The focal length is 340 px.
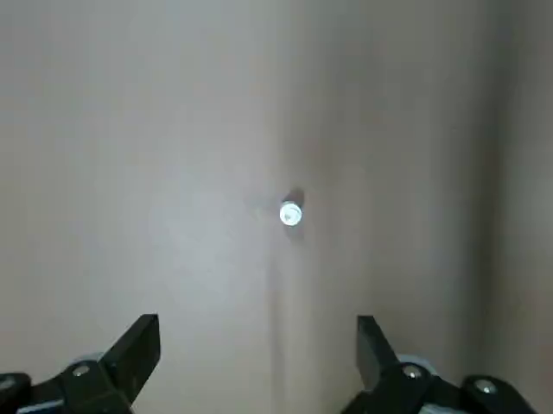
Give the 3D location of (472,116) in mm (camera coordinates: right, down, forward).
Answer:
(318, -156, 544)

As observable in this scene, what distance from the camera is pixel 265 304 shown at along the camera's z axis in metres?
0.59

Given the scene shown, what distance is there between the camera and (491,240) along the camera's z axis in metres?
0.58

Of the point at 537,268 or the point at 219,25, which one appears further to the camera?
the point at 537,268

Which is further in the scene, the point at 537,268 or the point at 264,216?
the point at 537,268

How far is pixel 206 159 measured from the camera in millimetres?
540

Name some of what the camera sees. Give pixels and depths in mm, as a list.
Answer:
- upright vitamin box (291,213): 507 mm

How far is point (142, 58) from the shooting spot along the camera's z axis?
1.662 ft

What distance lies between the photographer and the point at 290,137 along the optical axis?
0.54m

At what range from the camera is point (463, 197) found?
22.41 inches

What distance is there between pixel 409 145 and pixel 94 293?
0.59 meters

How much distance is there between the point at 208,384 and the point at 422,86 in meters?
0.64

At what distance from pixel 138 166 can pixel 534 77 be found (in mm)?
654

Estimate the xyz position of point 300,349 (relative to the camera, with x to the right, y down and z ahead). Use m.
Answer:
(0.041, 0.252, 0.610)

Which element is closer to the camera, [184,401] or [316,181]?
[316,181]

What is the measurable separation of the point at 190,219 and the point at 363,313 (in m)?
0.35

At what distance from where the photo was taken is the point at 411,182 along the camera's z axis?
56.0 cm

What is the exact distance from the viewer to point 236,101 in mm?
525
